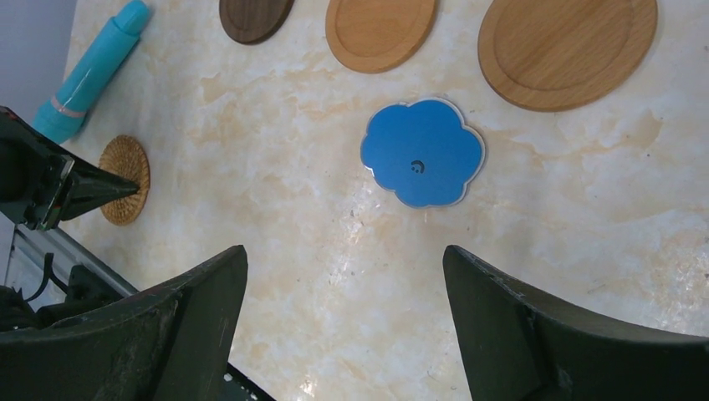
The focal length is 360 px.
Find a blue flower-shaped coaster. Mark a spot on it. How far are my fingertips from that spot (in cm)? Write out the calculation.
Where the fingertips would meet: pixel (345, 252), depth ≈ 14.9 cm
Blue flower-shaped coaster: pixel (421, 149), depth ≈ 25.0 cm
Forward = object depth - fingertip depth = 25.0 - 14.9 = 10.1 cm
Right of the fingertips ≈ 5.0 cm
Down from the fingertips ≈ -5.7 cm
Distance = √(forward² + right² + down²) = √(10.1² + 5.0² + (-5.7)²) = 12.6 cm
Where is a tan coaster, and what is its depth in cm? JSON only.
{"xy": [124, 159], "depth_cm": 42.2}
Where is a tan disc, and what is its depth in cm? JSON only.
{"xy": [562, 48], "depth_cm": 20.6}
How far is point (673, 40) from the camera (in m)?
0.187
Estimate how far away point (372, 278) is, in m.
0.268
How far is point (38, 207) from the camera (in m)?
0.317
